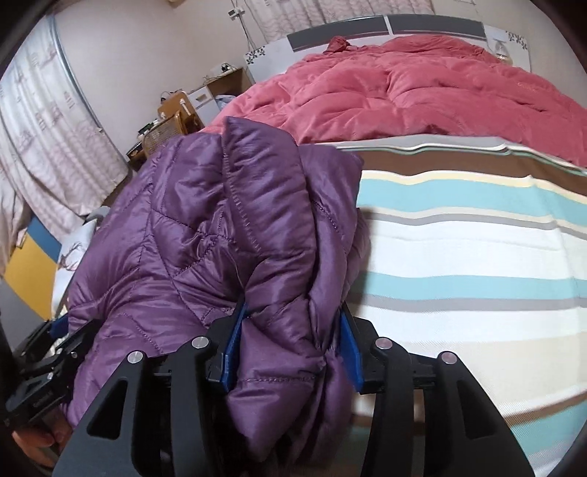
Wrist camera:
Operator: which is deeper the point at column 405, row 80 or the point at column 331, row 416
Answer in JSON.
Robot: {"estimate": "point at column 405, row 80"}
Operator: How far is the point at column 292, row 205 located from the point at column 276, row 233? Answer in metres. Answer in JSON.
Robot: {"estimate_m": 0.016}
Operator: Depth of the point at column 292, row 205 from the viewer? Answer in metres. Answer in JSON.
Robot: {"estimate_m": 0.104}
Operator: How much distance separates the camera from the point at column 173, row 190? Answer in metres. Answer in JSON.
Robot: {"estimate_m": 0.147}
